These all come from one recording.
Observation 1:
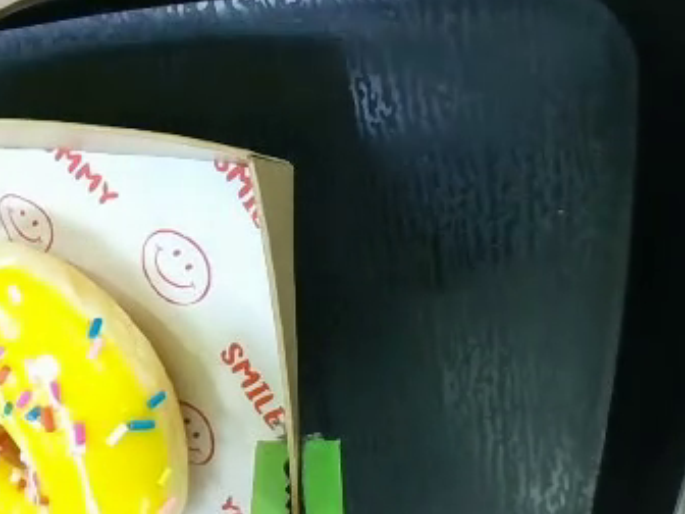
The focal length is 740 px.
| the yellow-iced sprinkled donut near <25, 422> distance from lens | 15 cm |
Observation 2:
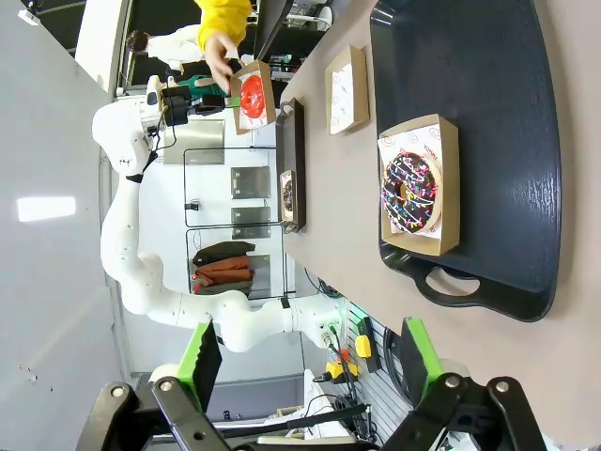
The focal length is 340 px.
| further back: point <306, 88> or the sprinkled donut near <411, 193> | point <306, 88> |
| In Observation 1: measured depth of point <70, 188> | 14 cm |
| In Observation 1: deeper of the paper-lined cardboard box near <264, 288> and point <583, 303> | point <583, 303> |
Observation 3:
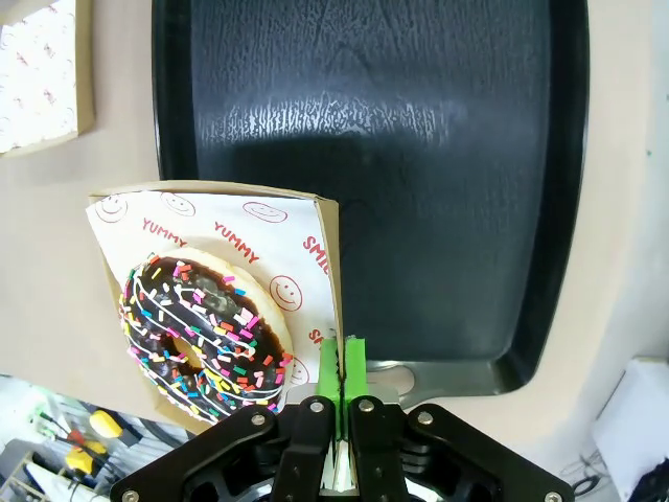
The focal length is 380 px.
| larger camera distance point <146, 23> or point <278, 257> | point <146, 23> |
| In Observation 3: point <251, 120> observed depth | 24 cm |
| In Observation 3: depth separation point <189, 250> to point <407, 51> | 8 cm |
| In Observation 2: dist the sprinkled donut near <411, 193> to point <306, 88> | 65 cm |
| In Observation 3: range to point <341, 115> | 24 cm |
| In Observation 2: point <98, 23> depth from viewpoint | 283 cm |
